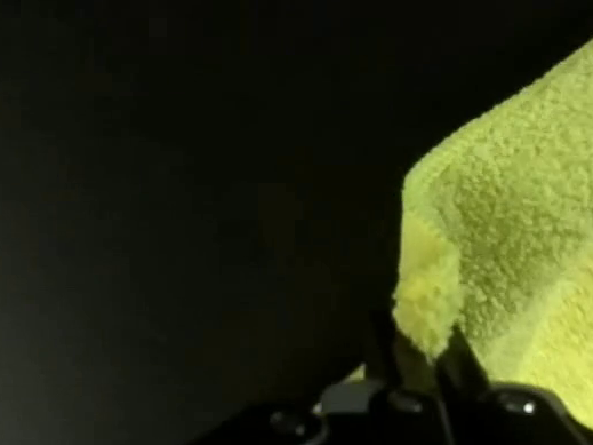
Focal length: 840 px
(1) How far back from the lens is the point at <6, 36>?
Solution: 23.2 cm
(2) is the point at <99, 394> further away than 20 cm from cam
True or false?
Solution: true
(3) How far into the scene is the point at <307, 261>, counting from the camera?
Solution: 25.6 cm
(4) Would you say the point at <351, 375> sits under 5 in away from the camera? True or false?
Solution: false
